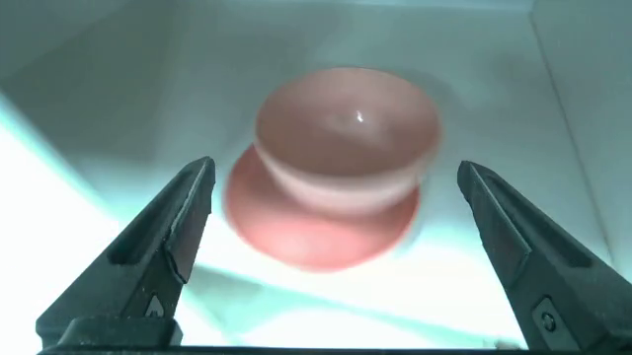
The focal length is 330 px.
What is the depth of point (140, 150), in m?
0.358
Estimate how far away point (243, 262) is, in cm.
27.7
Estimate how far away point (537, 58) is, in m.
0.441
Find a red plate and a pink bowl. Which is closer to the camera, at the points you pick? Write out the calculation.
Red plate: pixel (317, 242), depth ≈ 27.9 cm
Pink bowl: pixel (337, 157), depth ≈ 30.9 cm
Depths: 27.9 < 30.9
Closer: red plate
